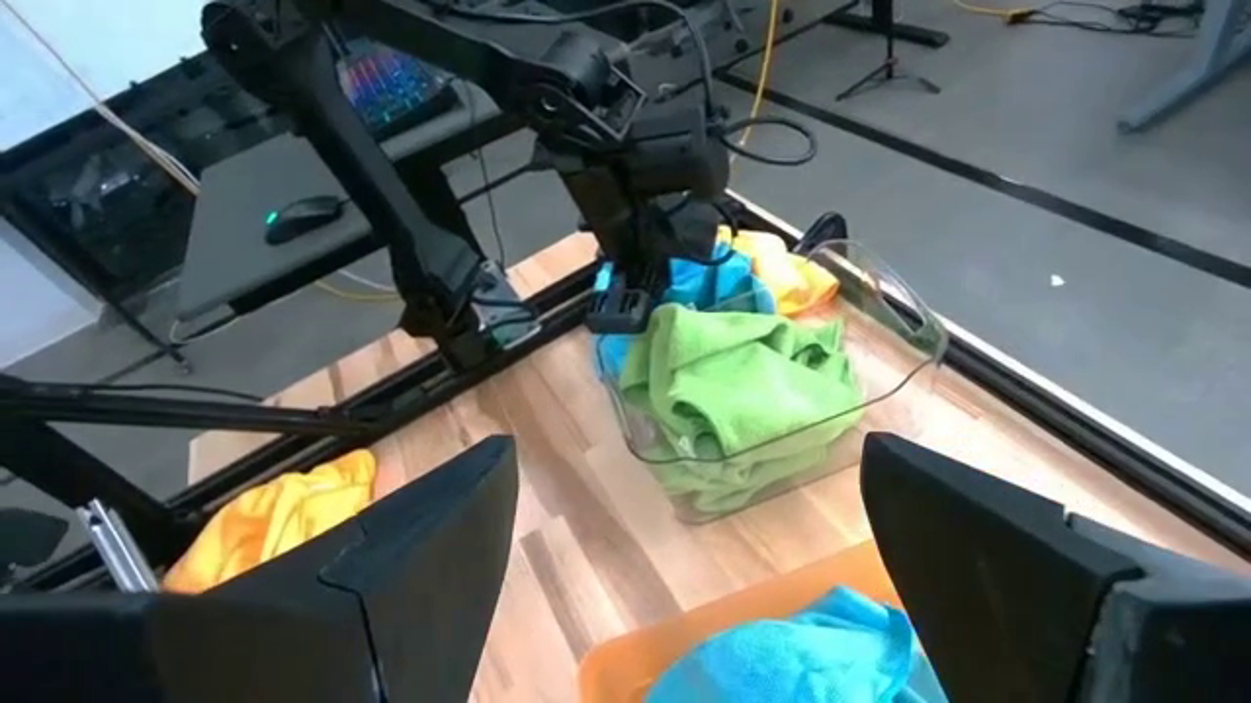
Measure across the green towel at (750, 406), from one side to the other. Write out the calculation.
Real span ≈ 14.5 cm
Edge pixels: (714, 313), (780, 480)
Span in pixels = √((780 - 714)² + (480 - 313)²) = 180 px
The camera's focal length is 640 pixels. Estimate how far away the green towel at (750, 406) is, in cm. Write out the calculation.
Depth = focal length · real span / span in pixels = 640 · 14.5 / 180 = 51.6 cm
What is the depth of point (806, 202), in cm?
234.4
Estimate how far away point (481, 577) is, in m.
0.09
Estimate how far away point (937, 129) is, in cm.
244.4
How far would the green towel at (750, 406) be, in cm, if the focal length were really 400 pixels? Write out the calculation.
Depth = focal length · real span / span in pixels = 400 · 14.5 / 180 = 32.2 cm
